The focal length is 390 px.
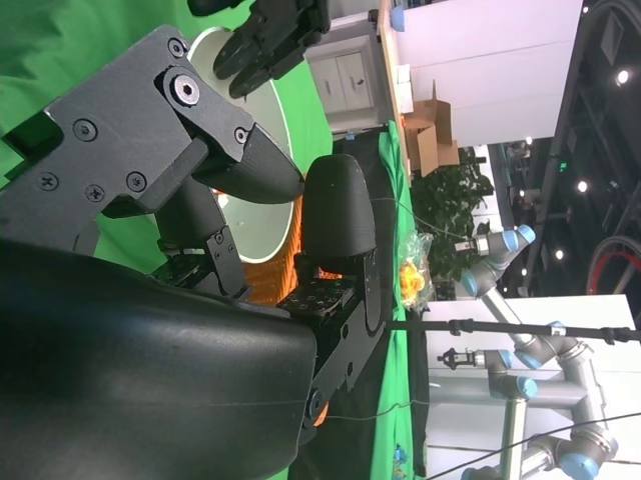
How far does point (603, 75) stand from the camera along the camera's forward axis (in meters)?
4.392

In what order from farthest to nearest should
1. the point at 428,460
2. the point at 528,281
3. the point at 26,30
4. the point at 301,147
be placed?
the point at 528,281 > the point at 428,460 > the point at 301,147 > the point at 26,30

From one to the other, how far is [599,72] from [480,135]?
2.857 meters

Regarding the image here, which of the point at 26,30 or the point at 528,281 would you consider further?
the point at 528,281

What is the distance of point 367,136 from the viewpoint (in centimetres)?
146.6

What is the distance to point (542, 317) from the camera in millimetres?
1907

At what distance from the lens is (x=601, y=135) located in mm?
4605

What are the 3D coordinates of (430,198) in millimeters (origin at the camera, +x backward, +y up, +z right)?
(-4767, 497, 1291)

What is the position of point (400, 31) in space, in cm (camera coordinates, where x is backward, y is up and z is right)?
(-219.4, 117.9, 42.9)

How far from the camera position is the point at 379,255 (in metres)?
1.209

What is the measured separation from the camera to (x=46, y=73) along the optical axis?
262mm

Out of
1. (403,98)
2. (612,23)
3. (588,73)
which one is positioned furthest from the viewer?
(588,73)

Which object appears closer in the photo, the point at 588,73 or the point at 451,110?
the point at 451,110

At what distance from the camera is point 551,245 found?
5785mm

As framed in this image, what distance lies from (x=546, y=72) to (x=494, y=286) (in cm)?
155.2

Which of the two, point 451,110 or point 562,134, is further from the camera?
point 562,134

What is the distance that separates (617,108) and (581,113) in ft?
2.727

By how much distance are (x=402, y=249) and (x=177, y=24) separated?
98.6 cm

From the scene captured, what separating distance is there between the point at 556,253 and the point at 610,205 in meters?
1.015

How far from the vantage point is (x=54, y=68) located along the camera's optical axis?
0.880 feet

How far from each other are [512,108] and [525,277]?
4.012m

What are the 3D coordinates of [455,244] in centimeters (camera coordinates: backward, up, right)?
(-141.9, -2.0, 47.6)

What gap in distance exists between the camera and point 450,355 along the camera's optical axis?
1576 millimetres
